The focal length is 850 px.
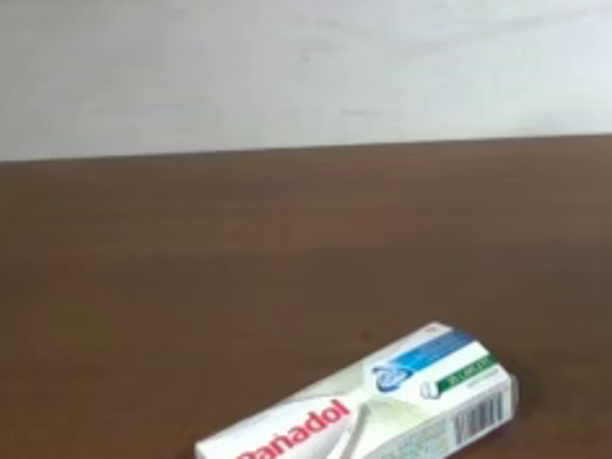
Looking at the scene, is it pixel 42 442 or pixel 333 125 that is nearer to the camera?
pixel 42 442

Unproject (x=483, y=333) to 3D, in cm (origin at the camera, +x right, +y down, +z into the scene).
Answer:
(8.9, 5.2, 40.9)

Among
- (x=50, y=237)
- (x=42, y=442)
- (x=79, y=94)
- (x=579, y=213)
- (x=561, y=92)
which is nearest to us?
(x=42, y=442)

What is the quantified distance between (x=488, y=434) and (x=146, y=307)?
20.7cm

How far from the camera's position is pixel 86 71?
63.1 cm

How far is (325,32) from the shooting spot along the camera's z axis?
600 mm

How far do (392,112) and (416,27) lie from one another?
6.3 centimetres

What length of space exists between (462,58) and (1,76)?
330mm

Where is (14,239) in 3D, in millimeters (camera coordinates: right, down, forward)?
(-183, 8, 555)

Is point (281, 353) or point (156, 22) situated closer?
point (281, 353)

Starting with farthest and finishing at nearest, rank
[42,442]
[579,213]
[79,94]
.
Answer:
[79,94]
[579,213]
[42,442]

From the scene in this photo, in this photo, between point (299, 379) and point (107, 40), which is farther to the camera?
point (107, 40)

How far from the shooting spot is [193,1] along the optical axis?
60.0 centimetres

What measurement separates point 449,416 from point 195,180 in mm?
328

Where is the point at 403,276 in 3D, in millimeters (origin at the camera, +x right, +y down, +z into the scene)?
(55, 26, 465)

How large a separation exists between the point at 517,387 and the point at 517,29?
302 millimetres

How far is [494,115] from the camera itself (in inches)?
24.18

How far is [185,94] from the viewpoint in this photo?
0.631 meters

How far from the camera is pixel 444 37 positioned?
0.593m

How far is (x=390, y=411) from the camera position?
32.3 centimetres

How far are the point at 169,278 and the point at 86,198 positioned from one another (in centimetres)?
13.8

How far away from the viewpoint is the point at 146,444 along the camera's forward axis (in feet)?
1.199

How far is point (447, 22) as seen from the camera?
588 millimetres
